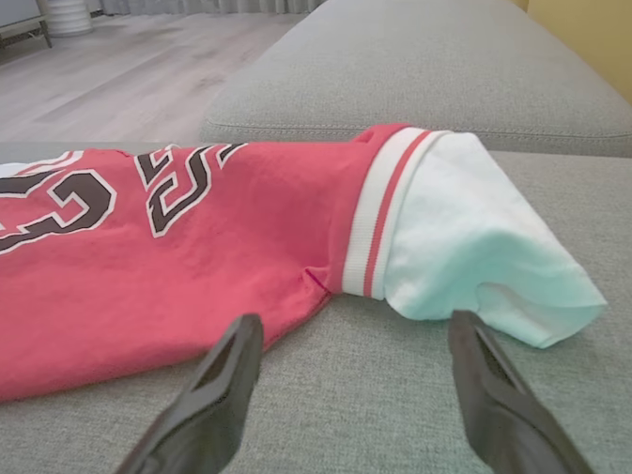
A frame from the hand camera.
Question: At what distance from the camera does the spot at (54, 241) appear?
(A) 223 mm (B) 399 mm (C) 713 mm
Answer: A

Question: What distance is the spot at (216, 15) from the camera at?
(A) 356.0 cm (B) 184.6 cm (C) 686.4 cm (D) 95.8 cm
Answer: A

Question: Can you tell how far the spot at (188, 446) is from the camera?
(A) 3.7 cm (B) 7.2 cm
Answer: B

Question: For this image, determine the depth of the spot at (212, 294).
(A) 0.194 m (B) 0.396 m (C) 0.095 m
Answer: A

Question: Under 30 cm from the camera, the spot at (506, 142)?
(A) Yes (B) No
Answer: B

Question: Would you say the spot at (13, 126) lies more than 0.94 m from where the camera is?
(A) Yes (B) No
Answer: A

